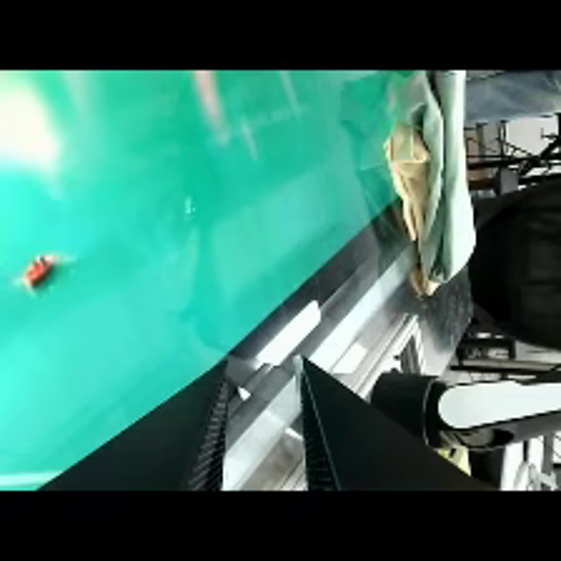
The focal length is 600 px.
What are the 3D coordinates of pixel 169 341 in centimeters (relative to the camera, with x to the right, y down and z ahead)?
(-7.8, 4.3, 50.5)

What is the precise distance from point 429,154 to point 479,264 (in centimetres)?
97.2

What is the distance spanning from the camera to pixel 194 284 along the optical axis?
20.85 inches

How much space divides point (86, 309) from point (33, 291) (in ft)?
0.148

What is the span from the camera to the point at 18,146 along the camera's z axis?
38.5cm

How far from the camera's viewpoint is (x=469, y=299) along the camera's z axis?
123.0 centimetres

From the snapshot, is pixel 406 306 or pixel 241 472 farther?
pixel 406 306

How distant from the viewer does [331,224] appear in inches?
29.11

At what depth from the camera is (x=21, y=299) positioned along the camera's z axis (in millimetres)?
389

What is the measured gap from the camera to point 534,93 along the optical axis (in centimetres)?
215.5

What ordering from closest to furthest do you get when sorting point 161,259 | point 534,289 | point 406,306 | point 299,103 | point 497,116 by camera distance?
point 161,259, point 299,103, point 406,306, point 534,289, point 497,116

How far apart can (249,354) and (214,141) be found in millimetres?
209

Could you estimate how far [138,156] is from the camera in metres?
0.471

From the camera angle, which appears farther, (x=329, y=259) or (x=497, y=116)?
(x=497, y=116)

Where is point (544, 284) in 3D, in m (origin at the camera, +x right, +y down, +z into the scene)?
(0.768, -0.016, 1.631)

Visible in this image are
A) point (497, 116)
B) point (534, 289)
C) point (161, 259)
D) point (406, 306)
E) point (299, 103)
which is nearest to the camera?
point (161, 259)

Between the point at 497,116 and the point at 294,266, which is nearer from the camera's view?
the point at 294,266

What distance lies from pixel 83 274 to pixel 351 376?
43.8cm

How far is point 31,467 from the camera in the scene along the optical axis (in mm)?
398

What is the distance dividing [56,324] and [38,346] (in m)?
0.020

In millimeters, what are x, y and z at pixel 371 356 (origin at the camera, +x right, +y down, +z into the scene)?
(151, 91, 821)

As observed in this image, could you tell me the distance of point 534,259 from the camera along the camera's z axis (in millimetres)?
1639
